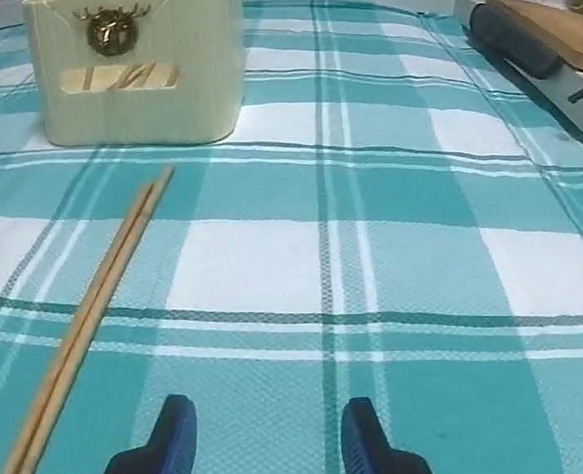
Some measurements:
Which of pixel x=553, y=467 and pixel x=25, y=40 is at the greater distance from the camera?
Looks like pixel x=25, y=40.

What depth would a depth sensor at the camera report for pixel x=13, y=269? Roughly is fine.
Pixel x=13, y=269 sits about 25 cm away.

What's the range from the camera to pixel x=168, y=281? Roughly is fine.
25 cm from the camera.

